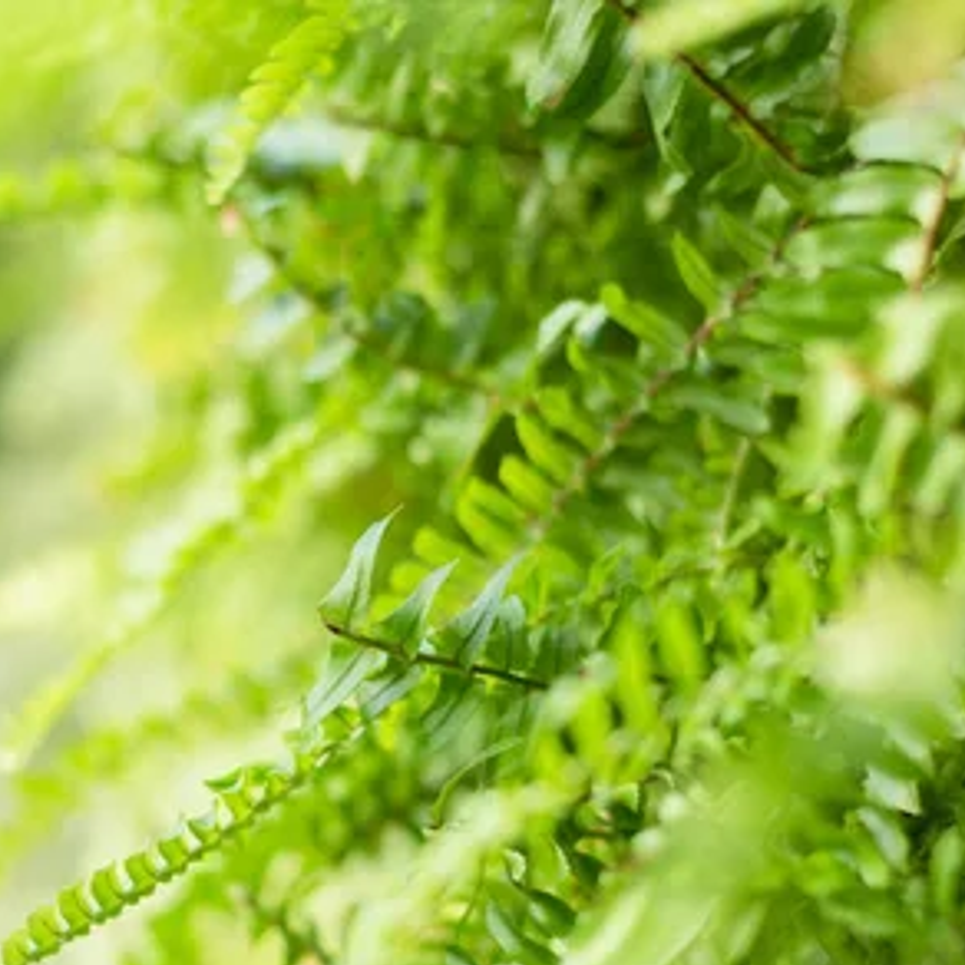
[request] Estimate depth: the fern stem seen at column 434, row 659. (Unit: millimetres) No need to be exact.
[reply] Looks like 713 mm.
